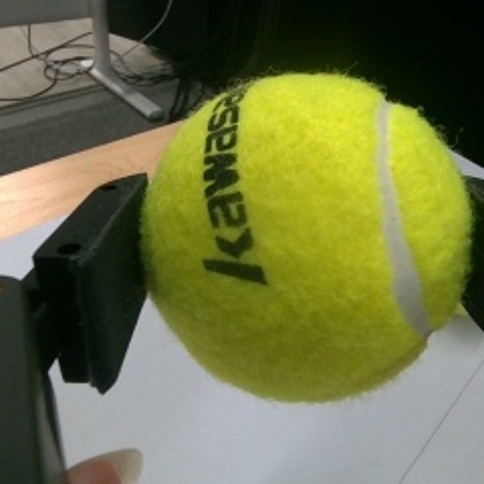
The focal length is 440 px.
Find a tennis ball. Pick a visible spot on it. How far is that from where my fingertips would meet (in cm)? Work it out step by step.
Where the fingertips would meet: at (309, 267), depth ≈ 11.2 cm
Tennis ball: at (307, 218), depth ≈ 7.3 cm
Forward = object depth - fingertip depth = 7.3 - 11.2 = -3.9 cm
Right of the fingertips ≈ -0.4 cm
Down from the fingertips ≈ -1.0 cm
Total distance = √(forward² + right² + down²) = √((-3.9)² + (-0.4)² + (-1.0)²) = 4.0 cm
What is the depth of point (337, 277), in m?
0.073
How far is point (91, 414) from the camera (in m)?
0.240
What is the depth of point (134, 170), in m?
0.442
